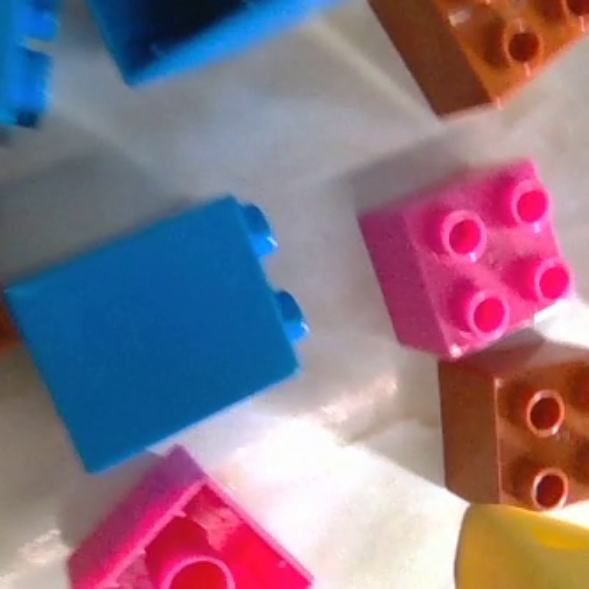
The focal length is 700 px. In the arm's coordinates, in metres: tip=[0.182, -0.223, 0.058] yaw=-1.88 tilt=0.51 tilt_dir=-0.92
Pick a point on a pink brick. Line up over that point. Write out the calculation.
Pink brick: at (181, 582)
Where the gripper would land: (167, 474)
Offset right in the image ≈ 0.004 m
Offset up in the image ≈ -0.022 m
Image right, in the arm's axes = (cos(yaw), sin(yaw)) = (cos(-1.88), sin(-1.88)) = (-0.304, -0.953)
Image up, in the arm's axes = (-sin(yaw), cos(yaw)) = (0.953, -0.304)
Move = offset right × image right + offset up × image up = 0.004 × (-0.304, -0.953) + (-0.022) × (0.953, -0.304) = (-0.022, 0.003) m
Target = tip + move = (0.182, -0.223) + (-0.022, 0.003) = (0.160, -0.220) m
Distance to move = √((-0.022)² + 0.003²) = 0.022 m
Lined up already (within 0.02 m)? 0.022 ≥ 0.02, so no
